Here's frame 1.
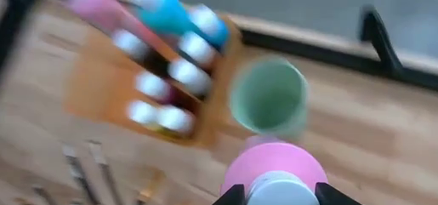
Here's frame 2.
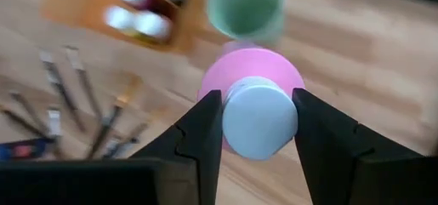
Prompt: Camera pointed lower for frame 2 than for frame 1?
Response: yes

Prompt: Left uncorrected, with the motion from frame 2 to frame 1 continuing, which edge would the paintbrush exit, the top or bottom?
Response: bottom

